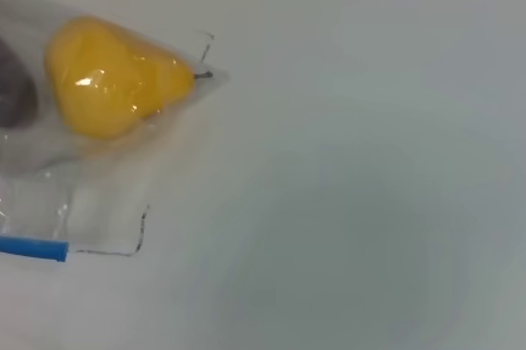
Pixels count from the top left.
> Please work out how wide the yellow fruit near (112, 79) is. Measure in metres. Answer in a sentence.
In reality, the yellow fruit near (112, 79) is 0.073 metres wide.
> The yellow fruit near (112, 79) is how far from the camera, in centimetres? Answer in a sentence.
The estimated depth of the yellow fruit near (112, 79) from the camera is 48.6 centimetres.
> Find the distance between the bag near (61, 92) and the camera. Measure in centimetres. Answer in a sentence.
Measured from the camera, the bag near (61, 92) is 48.5 centimetres away.
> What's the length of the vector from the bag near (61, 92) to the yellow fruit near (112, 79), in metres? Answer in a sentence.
A string stretched from the bag near (61, 92) to the yellow fruit near (112, 79) would measure 0.034 metres.
